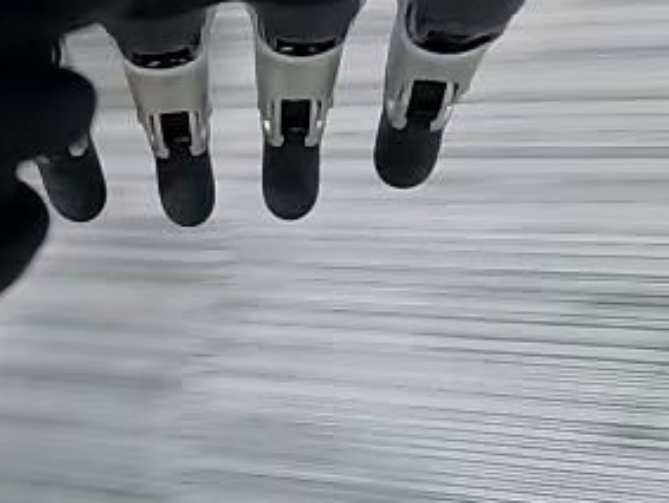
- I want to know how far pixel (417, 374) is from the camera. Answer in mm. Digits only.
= 598
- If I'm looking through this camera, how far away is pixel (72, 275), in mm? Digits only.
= 639
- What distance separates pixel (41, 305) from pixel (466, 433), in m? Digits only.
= 0.377
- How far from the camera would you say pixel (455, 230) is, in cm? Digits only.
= 62.1
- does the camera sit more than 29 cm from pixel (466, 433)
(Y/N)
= Y
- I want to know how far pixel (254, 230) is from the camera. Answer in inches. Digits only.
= 25.0
